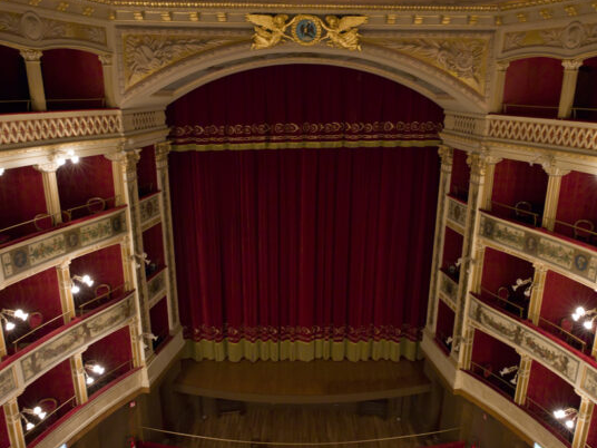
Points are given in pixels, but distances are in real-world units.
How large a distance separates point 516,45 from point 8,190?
10.9 meters

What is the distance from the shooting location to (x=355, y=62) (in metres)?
12.7

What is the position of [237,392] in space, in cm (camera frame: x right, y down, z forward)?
(-165, 464, 1428)

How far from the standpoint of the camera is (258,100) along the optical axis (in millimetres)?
13955

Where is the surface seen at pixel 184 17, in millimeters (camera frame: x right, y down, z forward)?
(-2380, -4342, 11370)

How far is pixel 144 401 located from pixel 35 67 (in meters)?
8.35

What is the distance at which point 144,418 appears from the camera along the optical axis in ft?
45.3

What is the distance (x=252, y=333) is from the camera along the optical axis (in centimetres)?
1563

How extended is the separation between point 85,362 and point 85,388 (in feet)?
2.95

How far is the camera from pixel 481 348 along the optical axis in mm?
12468

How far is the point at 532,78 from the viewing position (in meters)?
11.4

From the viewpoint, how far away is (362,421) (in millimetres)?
15647

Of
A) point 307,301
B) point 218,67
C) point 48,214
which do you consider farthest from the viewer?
point 307,301

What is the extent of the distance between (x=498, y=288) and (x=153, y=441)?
33.0 feet

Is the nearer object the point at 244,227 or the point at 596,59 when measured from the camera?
the point at 596,59

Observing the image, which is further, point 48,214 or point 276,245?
point 276,245

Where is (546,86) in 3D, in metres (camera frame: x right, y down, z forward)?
(5.53, -3.06, 11.43)

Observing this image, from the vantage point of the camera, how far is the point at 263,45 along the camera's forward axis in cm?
1142

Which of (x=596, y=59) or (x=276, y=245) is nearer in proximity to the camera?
(x=596, y=59)

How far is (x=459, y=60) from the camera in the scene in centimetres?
1136

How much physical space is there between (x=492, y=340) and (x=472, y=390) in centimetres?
132

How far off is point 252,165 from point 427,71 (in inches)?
209

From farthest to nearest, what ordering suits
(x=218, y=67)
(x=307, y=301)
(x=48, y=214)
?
(x=307, y=301) → (x=218, y=67) → (x=48, y=214)
